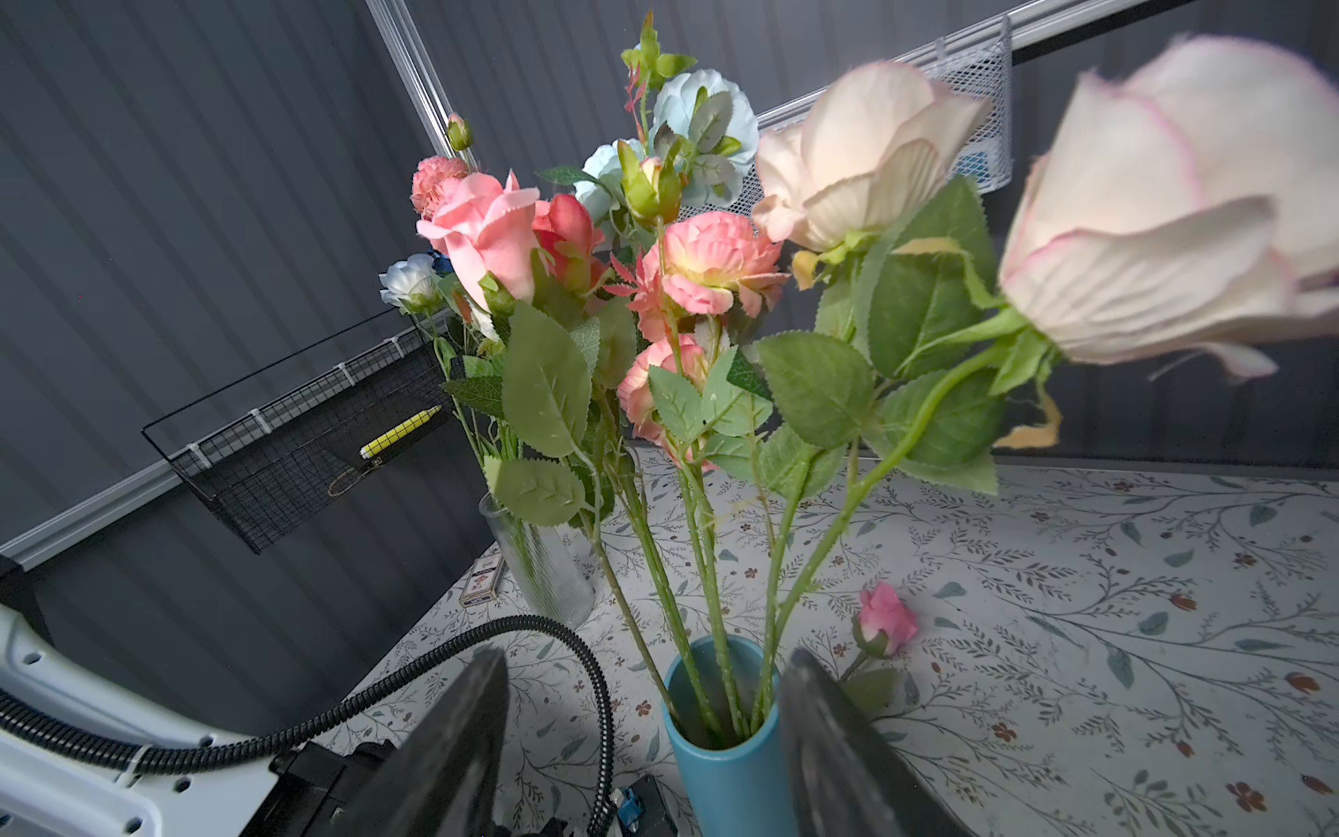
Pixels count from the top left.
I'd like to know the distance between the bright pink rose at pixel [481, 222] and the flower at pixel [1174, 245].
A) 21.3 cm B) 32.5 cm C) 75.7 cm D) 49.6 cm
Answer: A)
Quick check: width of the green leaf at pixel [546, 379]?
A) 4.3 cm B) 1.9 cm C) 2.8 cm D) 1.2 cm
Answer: A)
